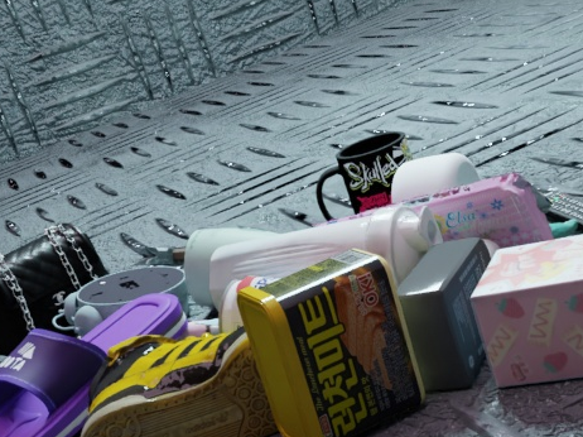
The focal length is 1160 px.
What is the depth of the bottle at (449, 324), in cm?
94.9
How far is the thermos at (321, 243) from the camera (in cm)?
105.7
